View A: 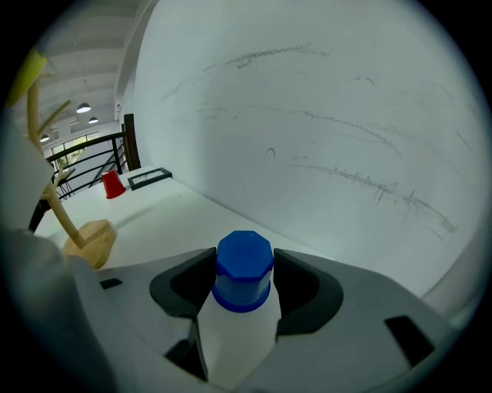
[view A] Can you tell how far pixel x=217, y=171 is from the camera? roughly 23.9 centimetres
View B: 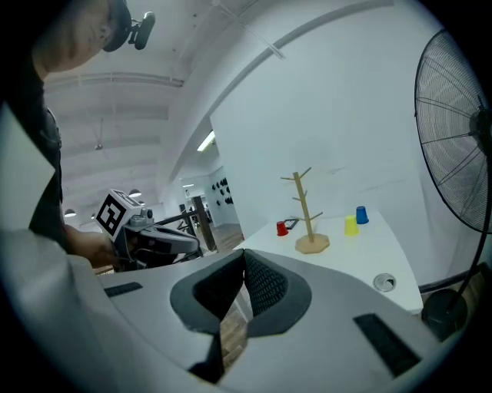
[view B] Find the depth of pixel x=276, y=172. roughly 87.1 centimetres
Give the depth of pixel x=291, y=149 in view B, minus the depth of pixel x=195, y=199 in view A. 46.6 centimetres
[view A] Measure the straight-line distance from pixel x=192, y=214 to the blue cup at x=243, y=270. roughly 19.4 centimetres
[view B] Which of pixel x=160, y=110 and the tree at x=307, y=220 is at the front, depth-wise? the tree at x=307, y=220
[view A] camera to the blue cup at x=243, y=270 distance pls roughly 7.6 centimetres
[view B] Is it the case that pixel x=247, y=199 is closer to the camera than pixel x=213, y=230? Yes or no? yes
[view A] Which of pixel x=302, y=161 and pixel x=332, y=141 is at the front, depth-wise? pixel x=332, y=141
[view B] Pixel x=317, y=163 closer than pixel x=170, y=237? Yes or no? no
